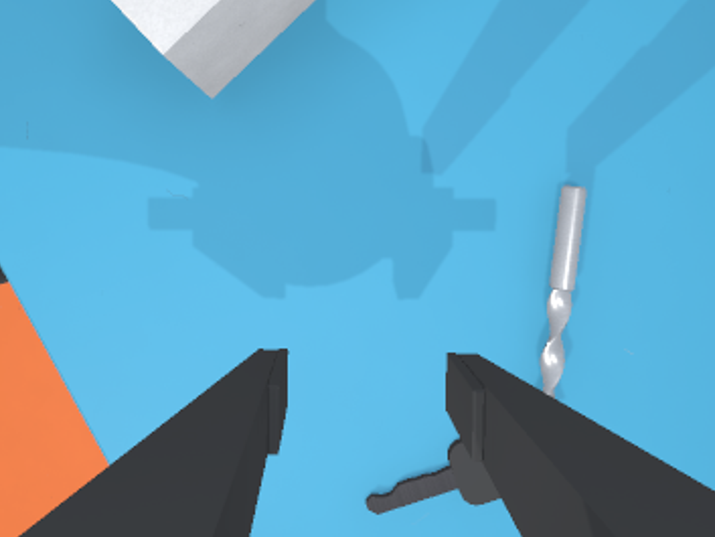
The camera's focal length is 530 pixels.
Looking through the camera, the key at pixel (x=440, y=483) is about 0.206 metres away.
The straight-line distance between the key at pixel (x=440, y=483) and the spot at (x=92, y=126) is 0.181 metres.
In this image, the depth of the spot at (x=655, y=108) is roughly 0.195 metres.
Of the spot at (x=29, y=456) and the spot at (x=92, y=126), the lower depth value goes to the spot at (x=92, y=126).
